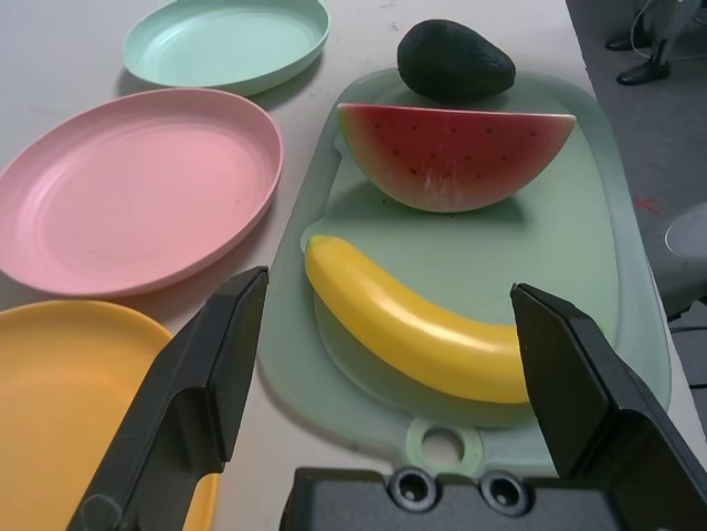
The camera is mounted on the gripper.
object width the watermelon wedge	61 mm
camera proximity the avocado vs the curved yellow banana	the curved yellow banana
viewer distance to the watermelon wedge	259 mm
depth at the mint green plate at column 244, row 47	435 mm
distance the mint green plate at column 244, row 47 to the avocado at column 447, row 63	221 mm
